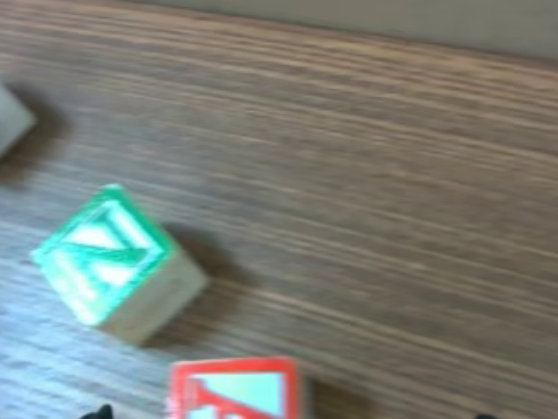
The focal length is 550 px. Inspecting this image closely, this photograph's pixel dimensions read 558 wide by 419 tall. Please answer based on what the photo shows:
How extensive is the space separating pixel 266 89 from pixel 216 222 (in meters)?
0.05

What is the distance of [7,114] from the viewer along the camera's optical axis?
7.58 inches

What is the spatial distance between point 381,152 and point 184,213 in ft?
0.22

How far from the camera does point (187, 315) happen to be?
167 mm

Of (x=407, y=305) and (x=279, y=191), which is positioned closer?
(x=407, y=305)

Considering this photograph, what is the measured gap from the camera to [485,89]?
0.18 meters

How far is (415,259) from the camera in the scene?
0.16 metres

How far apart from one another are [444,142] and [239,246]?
0.242 feet

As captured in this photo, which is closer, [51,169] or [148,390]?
[148,390]

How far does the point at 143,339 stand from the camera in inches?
6.34

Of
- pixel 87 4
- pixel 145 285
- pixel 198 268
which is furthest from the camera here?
pixel 87 4

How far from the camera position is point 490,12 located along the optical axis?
0.18 metres

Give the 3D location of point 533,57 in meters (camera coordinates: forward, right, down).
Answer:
(0.185, 0.085, -0.051)

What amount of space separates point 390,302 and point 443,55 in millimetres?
89

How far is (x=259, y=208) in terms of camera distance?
0.583 ft

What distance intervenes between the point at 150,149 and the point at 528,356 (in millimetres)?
136

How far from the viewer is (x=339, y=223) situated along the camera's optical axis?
0.564ft

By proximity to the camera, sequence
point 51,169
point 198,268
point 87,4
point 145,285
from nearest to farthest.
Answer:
point 145,285 → point 198,268 → point 51,169 → point 87,4

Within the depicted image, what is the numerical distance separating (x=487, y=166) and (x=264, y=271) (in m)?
0.08

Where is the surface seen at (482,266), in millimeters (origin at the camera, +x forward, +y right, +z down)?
(160, 60, 17)

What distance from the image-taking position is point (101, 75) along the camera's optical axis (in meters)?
0.21

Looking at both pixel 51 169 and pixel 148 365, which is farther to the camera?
pixel 51 169

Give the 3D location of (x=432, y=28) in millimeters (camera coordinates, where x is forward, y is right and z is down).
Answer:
(189, 52, -61)
